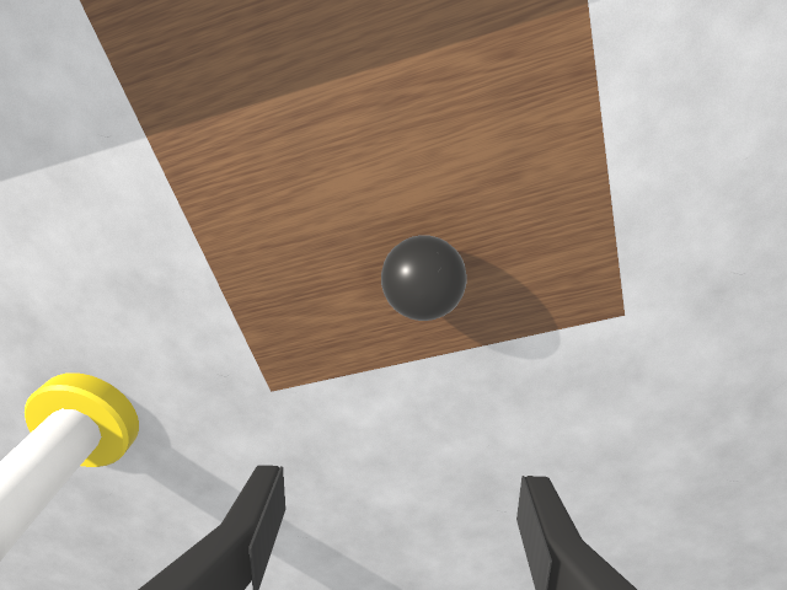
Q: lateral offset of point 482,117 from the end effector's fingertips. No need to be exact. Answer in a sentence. With respect to the gripper tips, the lateral displacement of point 482,117 is 5 cm to the right.
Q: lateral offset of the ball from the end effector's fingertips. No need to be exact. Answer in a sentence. With respect to the gripper tips, the lateral displacement of the ball is 1 cm to the right.
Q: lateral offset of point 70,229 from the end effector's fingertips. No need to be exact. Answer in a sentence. With respect to the gripper tips, the lateral displacement of point 70,229 is 25 cm to the left.
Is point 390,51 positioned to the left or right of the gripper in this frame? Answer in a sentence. To grasp point 390,51, the jaws have to slide left.
